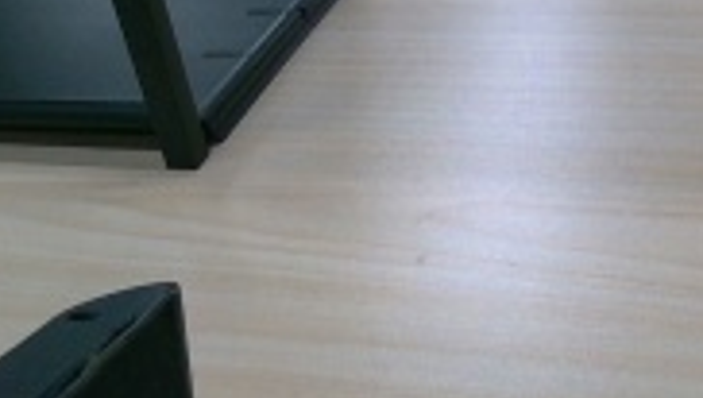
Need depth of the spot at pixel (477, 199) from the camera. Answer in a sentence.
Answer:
The distance between the lens and the spot at pixel (477, 199) is 23.3 centimetres.
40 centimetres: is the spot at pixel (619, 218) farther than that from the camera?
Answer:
No.
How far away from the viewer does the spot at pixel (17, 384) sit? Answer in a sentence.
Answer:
Seen from the camera, the spot at pixel (17, 384) lies at a depth of 7.2 centimetres.
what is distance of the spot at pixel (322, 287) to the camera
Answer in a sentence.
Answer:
The spot at pixel (322, 287) has a depth from the camera of 20.9 centimetres.
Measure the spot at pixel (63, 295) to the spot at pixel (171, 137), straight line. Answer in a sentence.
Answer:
The segment joining the spot at pixel (63, 295) and the spot at pixel (171, 137) has a length of 6.1 centimetres.
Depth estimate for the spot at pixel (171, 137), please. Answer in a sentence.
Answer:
The spot at pixel (171, 137) has a depth from the camera of 25.9 centimetres.
